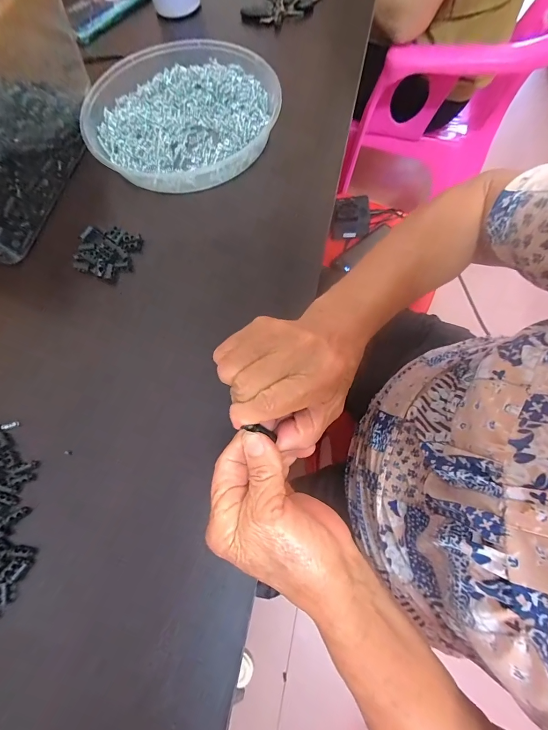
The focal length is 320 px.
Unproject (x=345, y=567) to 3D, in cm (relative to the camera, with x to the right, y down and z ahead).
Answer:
(4.1, 11.6, 18.3)

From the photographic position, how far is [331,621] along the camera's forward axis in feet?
0.574

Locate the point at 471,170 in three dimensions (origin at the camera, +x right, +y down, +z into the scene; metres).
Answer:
(0.599, -0.589, 0.982)

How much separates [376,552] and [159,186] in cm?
47.4

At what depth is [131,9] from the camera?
51.4 centimetres

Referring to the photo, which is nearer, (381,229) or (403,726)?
(403,726)

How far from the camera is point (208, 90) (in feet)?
1.397

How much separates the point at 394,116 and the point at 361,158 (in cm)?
35.2

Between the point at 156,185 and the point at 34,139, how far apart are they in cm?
12.4

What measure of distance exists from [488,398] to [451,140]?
943mm

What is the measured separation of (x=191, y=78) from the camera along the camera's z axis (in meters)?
0.430

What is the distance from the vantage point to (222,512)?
187mm

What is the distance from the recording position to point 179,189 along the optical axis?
38.3 centimetres

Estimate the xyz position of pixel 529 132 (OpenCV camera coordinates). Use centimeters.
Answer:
(110.2, -100.4, 139.9)

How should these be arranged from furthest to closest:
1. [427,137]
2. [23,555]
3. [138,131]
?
[427,137]
[138,131]
[23,555]

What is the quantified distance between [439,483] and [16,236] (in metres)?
0.489

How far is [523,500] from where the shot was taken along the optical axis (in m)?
0.197

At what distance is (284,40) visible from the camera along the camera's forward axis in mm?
523

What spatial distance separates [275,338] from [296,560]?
0.406ft

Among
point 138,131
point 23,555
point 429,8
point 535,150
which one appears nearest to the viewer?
point 23,555

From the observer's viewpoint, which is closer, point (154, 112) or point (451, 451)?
point (451, 451)

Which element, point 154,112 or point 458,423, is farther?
point 154,112

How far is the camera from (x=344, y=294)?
0.257 m
